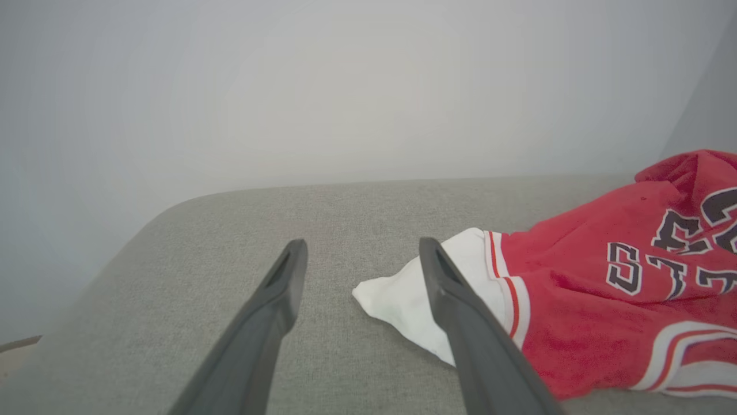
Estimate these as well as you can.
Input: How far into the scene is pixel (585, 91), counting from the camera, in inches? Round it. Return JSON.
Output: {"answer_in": 21}
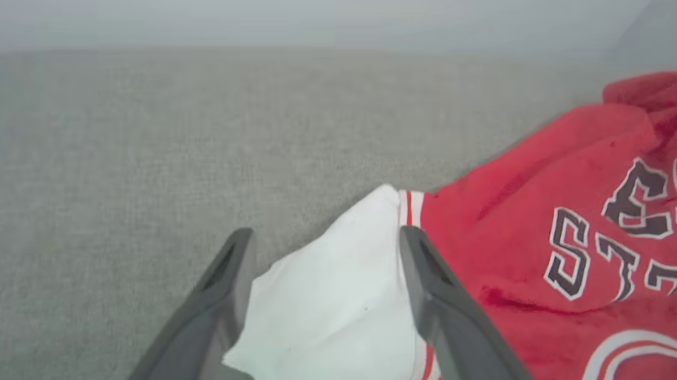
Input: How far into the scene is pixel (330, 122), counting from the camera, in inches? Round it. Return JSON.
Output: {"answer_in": 12}
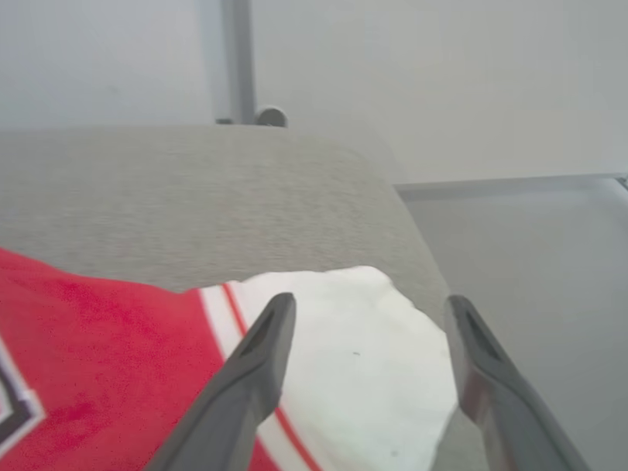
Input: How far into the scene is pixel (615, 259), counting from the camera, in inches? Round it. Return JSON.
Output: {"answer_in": 31}
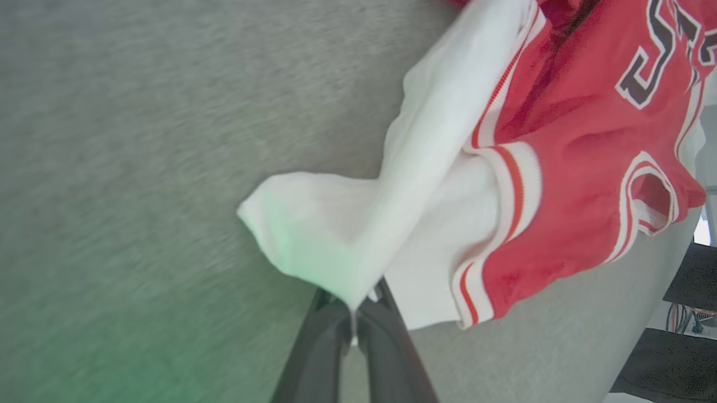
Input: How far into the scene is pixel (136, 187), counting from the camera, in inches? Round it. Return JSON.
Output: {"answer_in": 3}
